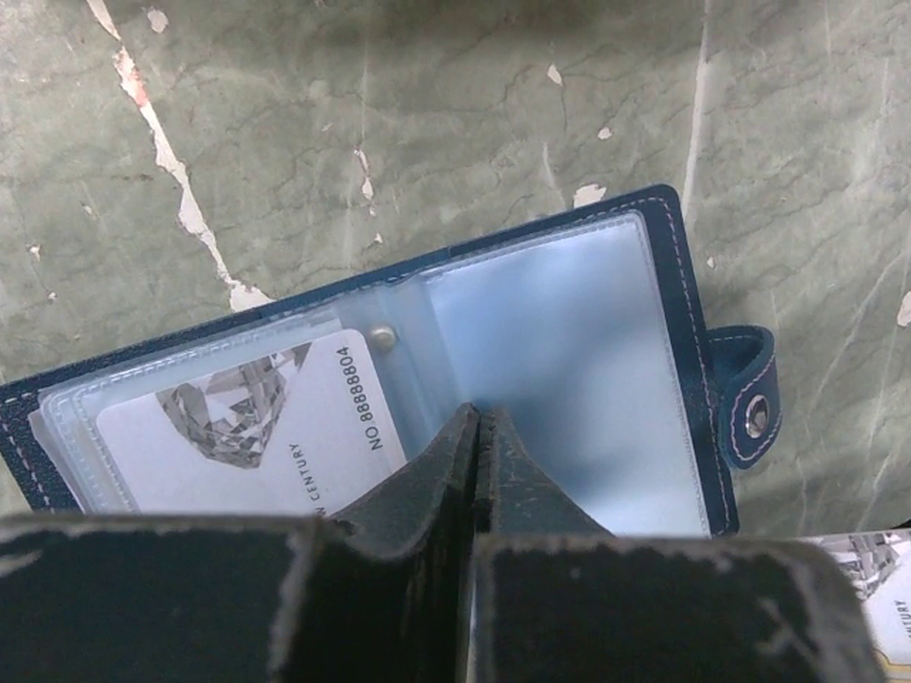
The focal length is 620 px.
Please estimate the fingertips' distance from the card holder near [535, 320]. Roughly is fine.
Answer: 0.03 metres
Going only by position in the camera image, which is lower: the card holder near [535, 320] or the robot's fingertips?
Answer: the robot's fingertips
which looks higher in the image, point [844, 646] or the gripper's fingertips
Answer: the gripper's fingertips
